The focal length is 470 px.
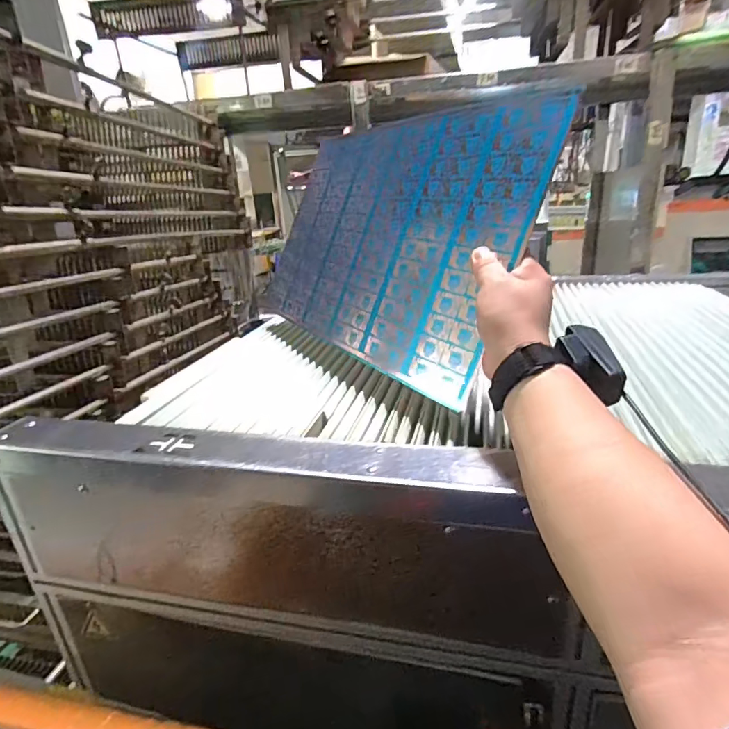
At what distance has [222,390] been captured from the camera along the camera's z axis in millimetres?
603

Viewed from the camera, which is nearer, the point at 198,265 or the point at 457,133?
the point at 457,133

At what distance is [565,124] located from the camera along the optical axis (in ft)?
1.342

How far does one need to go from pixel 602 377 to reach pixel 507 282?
0.108 m

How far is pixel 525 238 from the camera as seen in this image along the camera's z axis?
421 mm

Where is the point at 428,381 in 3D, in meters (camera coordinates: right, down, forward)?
(0.066, 0.018, 0.479)

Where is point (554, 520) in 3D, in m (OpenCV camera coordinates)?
(0.124, 0.102, 0.303)

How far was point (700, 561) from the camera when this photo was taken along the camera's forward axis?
0.778ft

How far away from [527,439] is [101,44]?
1549mm

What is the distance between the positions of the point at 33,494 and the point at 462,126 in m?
0.600

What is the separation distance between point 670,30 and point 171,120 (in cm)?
153.0

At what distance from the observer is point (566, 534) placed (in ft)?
0.962

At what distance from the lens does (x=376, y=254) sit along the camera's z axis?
599 millimetres

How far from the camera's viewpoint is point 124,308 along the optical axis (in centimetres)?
80.3

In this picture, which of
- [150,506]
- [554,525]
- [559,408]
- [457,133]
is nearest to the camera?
[554,525]

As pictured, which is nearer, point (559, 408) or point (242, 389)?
point (559, 408)

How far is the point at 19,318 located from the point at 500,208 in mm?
610

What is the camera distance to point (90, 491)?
48.2 cm

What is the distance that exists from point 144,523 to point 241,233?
2.960 feet

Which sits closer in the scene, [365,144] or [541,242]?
[365,144]

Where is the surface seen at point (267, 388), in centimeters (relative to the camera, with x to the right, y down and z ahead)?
(-12.3, 3.1, 60.9)

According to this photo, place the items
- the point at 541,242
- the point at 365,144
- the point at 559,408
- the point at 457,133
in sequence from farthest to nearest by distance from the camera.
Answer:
the point at 541,242 > the point at 365,144 > the point at 457,133 > the point at 559,408

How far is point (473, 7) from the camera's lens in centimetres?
140.8
